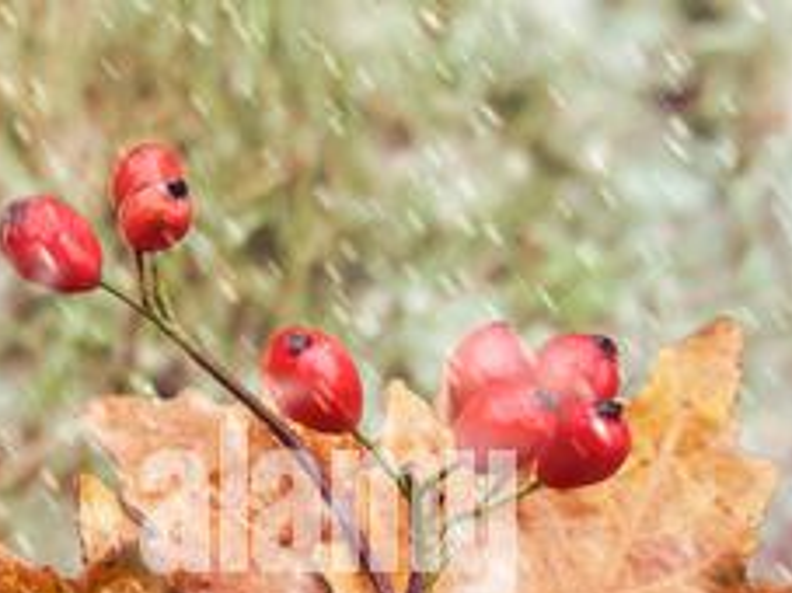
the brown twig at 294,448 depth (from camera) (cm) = 57
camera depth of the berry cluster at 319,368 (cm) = 56
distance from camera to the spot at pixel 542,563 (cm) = 60
